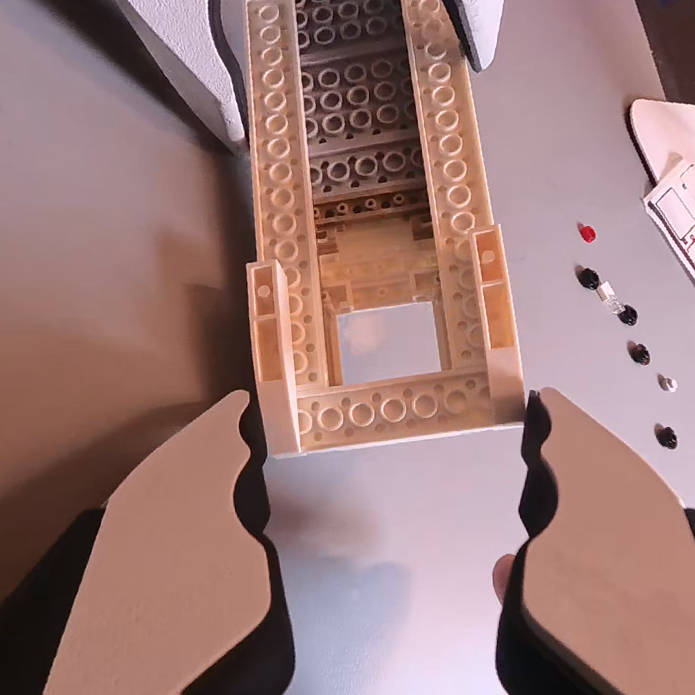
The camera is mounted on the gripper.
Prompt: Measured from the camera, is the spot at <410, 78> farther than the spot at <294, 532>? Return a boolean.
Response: True

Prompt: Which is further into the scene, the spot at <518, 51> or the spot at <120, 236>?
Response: spot at <518, 51>

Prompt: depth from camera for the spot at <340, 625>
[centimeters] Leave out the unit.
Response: 13.7

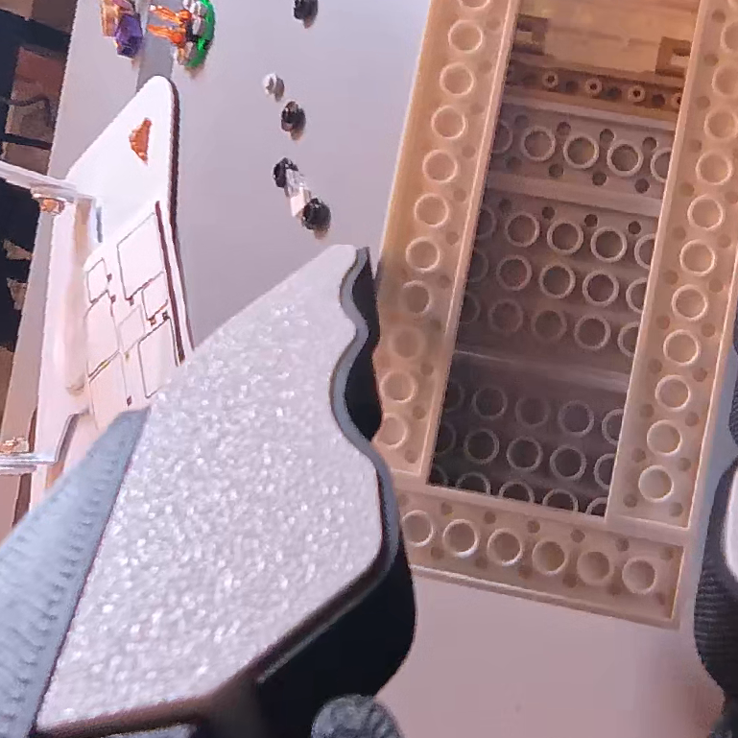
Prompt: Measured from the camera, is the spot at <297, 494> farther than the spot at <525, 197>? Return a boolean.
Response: False

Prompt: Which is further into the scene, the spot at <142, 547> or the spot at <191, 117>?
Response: spot at <191, 117>

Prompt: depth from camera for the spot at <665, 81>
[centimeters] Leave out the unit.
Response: 12.9

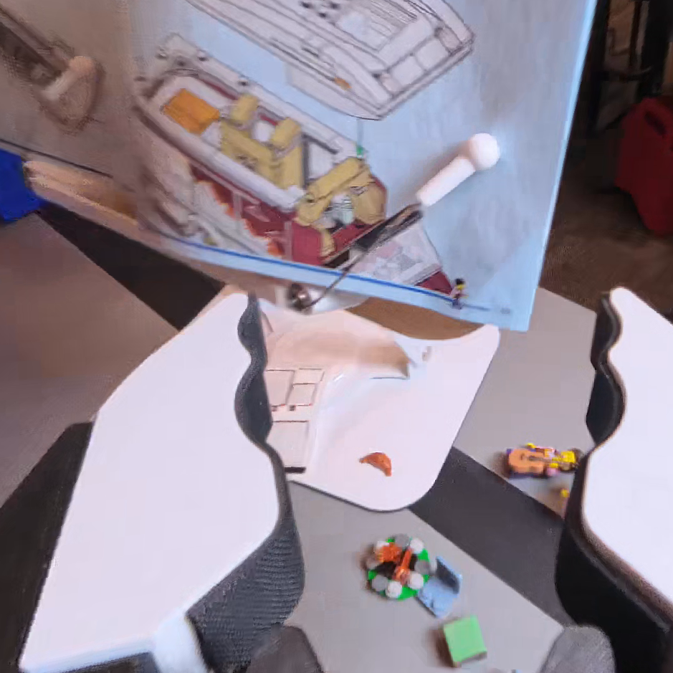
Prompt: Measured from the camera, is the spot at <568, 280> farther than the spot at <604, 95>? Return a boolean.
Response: False

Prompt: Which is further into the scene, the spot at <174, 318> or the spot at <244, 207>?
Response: spot at <174, 318>

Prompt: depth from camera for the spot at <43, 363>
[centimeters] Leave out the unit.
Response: 47.2

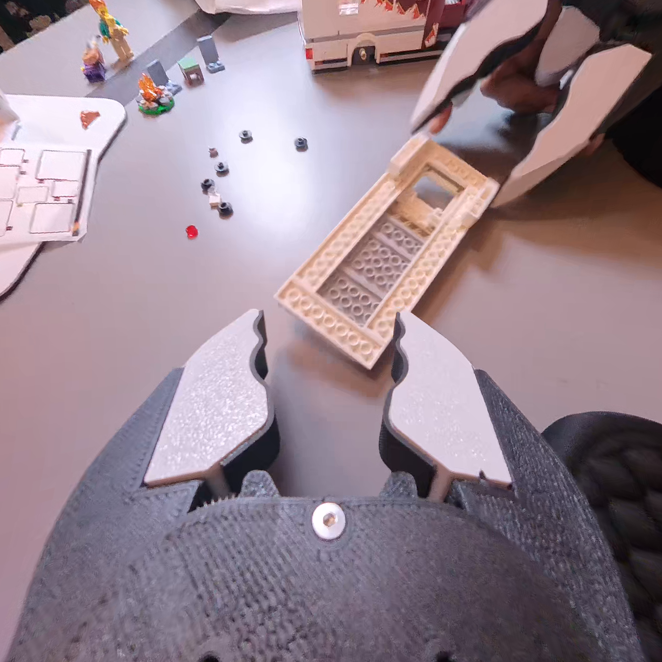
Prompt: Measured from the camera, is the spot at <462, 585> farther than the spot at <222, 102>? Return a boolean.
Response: False

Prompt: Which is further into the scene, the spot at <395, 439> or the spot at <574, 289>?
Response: spot at <574, 289>

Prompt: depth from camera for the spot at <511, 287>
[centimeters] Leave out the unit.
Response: 17.3

